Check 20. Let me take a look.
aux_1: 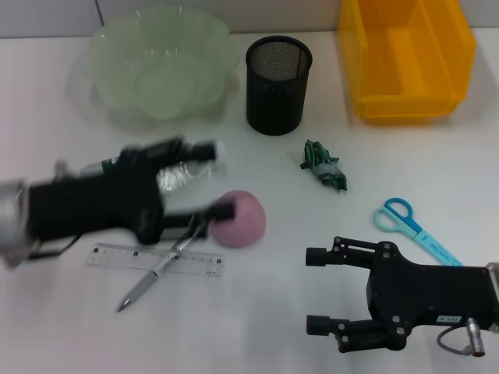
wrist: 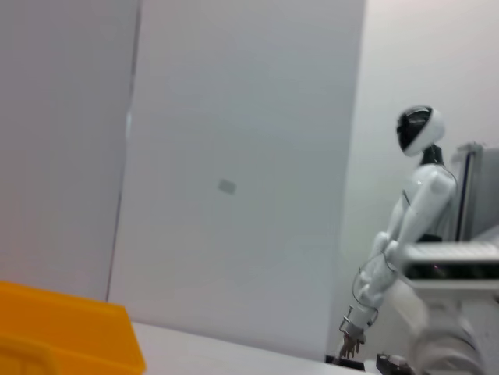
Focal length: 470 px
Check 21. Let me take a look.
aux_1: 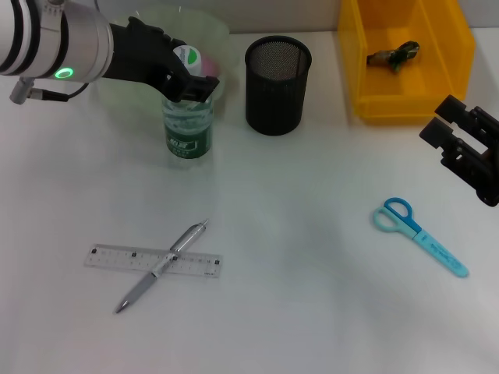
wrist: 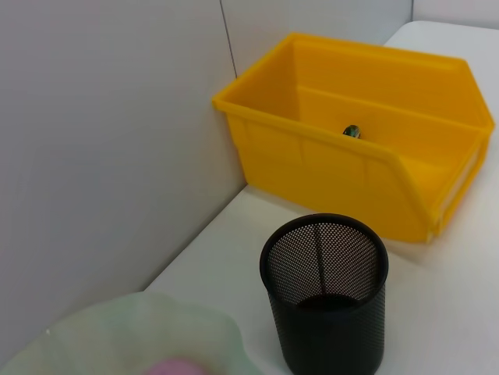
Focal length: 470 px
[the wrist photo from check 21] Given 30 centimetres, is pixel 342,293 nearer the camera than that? No.
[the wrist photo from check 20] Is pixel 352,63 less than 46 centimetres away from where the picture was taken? No.
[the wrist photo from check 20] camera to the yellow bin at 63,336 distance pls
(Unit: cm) Roughly 55.6 centimetres.
